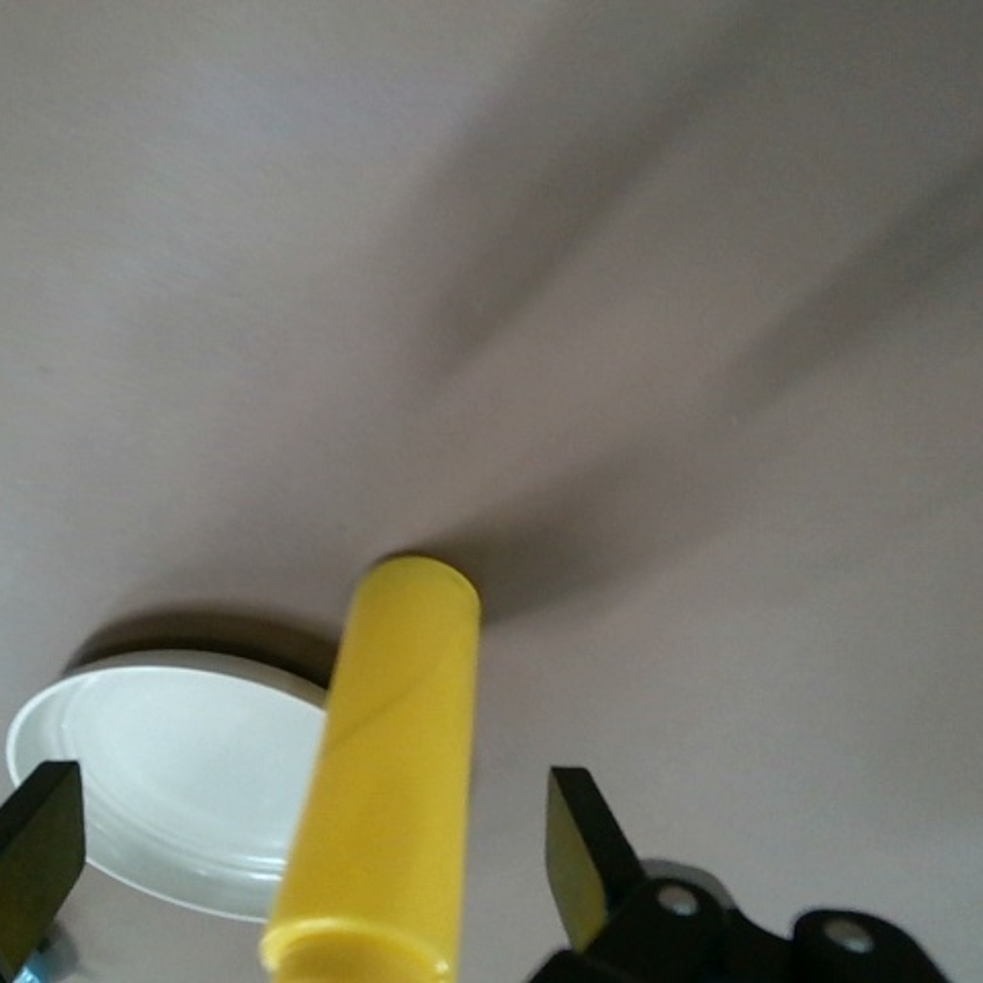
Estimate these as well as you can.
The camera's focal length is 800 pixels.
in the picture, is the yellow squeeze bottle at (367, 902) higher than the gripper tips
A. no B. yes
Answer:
A
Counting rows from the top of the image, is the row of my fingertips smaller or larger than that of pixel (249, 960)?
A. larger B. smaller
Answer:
B
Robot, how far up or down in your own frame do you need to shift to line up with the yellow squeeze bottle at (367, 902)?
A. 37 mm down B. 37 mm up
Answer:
A
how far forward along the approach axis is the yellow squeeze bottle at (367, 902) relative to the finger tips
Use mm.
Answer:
15 mm
